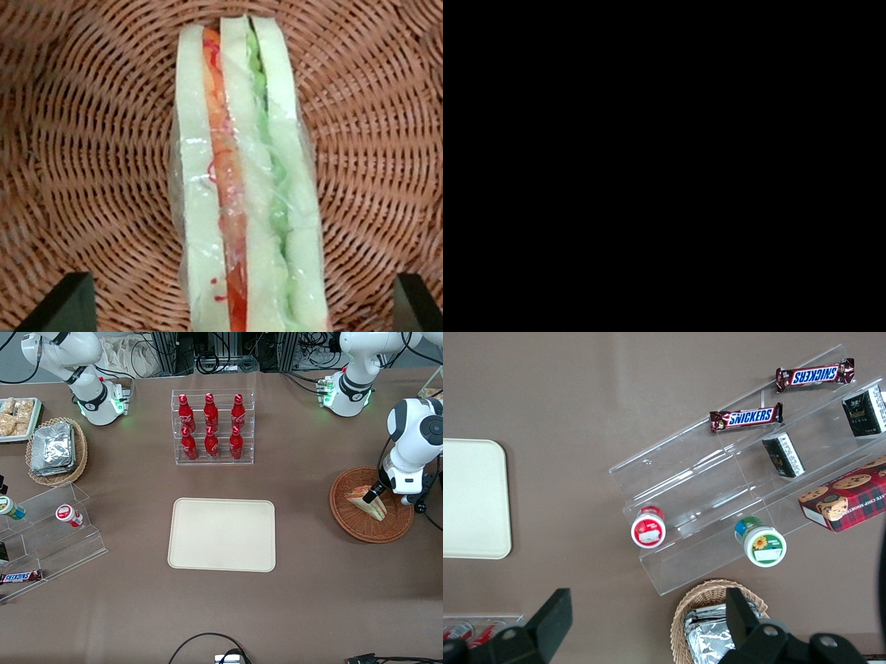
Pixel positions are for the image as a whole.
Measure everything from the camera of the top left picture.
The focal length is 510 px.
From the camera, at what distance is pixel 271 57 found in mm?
219

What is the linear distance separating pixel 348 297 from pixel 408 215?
0.181 feet

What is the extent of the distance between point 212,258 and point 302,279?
1.23 inches

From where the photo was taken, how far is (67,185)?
285 mm

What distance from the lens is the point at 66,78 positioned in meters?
0.272

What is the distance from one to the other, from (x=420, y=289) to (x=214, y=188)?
0.266ft

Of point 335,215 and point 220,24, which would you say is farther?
point 335,215

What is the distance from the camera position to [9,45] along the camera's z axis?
10.13 inches

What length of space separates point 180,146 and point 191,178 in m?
0.016

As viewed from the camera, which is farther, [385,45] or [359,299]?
[359,299]

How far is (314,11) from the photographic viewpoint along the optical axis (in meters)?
0.245

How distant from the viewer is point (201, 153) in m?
0.197

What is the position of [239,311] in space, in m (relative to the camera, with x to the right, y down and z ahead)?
(0.006, 0.046, 0.168)

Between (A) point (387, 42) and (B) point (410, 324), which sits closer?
(B) point (410, 324)

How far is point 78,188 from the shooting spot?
11.17 inches

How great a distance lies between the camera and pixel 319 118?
255mm

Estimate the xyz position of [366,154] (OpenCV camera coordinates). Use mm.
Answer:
(74, -6, 255)
